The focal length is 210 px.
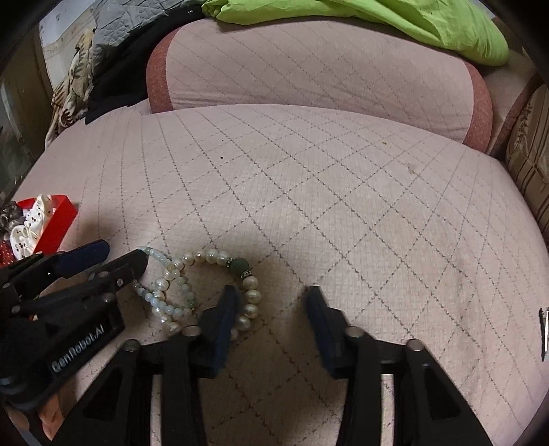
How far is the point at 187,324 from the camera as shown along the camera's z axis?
0.113 m

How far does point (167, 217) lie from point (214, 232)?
0.158 feet

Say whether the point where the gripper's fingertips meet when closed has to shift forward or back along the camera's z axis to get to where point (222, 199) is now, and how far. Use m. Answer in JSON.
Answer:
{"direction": "forward", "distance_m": 0.039}

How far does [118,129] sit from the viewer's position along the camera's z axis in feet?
1.024

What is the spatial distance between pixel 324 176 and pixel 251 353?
15.1 cm

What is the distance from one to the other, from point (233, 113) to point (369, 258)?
0.279 m

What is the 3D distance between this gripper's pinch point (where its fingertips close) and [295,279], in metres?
0.017

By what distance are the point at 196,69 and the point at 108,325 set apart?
428 mm

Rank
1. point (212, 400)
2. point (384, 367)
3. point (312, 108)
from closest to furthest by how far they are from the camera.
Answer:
point (384, 367) → point (212, 400) → point (312, 108)

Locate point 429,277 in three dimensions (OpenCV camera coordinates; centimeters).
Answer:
(11.4, 2.9, 11.9)

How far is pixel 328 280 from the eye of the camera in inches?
4.98

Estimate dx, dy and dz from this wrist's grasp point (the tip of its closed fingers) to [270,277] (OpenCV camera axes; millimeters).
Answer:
(-2, -11, 1)

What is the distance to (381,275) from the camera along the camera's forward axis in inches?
4.91

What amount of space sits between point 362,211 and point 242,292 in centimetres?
10.9

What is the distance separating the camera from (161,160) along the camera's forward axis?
0.210 meters

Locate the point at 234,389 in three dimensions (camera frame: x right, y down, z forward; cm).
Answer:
(-2.0, 8.4, 9.3)

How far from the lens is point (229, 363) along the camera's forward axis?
102 millimetres

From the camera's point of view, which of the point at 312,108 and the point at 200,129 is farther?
the point at 312,108

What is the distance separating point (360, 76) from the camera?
25.4 centimetres

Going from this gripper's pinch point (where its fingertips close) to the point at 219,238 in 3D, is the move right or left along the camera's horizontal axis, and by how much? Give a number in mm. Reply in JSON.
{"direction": "left", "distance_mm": 38}

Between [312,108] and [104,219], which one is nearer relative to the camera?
[104,219]

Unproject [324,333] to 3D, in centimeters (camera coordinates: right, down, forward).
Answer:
(2.2, 4.0, 7.8)

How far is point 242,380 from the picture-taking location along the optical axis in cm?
9.6

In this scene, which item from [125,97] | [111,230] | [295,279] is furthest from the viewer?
[125,97]

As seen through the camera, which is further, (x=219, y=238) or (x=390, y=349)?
(x=219, y=238)

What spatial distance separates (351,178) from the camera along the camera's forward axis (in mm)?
176

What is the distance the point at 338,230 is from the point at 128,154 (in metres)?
0.289
